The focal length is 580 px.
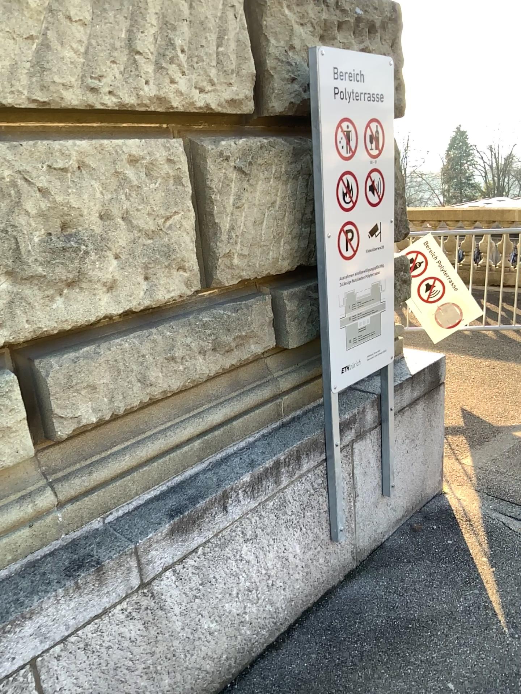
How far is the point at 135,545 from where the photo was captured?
150 centimetres

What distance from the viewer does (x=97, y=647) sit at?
145cm

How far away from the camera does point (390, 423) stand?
7.76 feet

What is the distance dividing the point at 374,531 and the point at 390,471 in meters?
0.27

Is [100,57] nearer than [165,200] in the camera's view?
Yes

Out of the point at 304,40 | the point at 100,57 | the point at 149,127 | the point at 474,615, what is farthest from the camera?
the point at 474,615

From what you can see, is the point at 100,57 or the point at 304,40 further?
the point at 304,40

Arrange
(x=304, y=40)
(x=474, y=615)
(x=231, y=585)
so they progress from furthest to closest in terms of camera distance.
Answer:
(x=474, y=615) > (x=304, y=40) > (x=231, y=585)

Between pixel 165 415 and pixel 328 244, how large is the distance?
2.51ft

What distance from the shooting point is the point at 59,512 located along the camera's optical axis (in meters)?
1.48

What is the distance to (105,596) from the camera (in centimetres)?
145

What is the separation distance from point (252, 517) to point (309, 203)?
1.10m

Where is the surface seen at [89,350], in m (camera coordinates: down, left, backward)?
(0.03, 0.44, -1.49)

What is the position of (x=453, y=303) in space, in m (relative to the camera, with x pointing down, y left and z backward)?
(-0.29, -1.59, -4.73)

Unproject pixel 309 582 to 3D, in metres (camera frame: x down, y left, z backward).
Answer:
(0.91, -0.19, -2.14)

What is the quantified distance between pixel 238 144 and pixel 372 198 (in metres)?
0.54

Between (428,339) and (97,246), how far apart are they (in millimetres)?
3836

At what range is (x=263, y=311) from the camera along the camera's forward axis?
76.6 inches

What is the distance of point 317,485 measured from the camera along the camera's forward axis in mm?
2088

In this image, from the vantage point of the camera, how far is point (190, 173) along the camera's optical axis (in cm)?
169

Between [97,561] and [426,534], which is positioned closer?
[97,561]

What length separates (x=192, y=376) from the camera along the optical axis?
1.74m

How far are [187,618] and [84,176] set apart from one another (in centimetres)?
126
